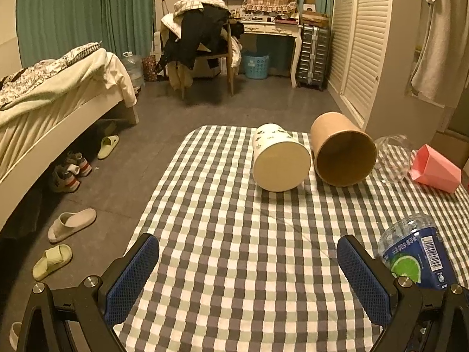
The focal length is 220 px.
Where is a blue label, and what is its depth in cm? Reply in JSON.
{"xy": [418, 256], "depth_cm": 13.5}
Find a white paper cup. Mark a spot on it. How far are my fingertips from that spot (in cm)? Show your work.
Where the fingertips would meet: at (246, 231), depth ≈ 13.1 cm
White paper cup: at (281, 161), depth ≈ 25.1 cm
Forward = object depth − fingertip depth = 25.1 − 13.1 = 12.0 cm
Right of the fingertips ≈ 4.1 cm
Down from the fingertips ≈ -5.0 cm
Distance = √(forward² + right² + down²) = √(12.0² + 4.1² + (-5.0)²) = 13.6 cm
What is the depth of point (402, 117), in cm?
111.1
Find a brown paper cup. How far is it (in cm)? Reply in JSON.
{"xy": [344, 151], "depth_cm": 31.8}
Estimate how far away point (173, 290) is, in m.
0.171
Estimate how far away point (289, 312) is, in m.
0.158
